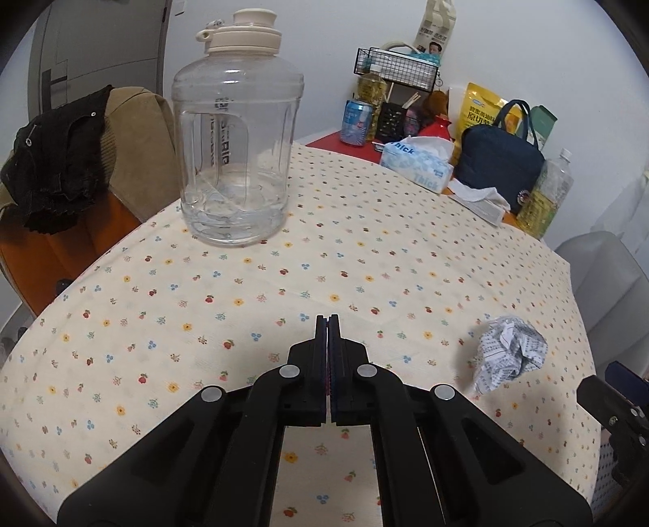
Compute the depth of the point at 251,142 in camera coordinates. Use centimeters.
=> The depth is 18.3 cm.
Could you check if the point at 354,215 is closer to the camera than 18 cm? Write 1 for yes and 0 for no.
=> 0
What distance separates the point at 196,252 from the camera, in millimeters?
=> That's 224 mm.
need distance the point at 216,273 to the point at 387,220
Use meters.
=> Approximately 0.225 m.
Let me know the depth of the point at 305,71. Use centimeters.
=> Roughly 77.2 cm.
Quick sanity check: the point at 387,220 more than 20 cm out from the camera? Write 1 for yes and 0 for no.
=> 1
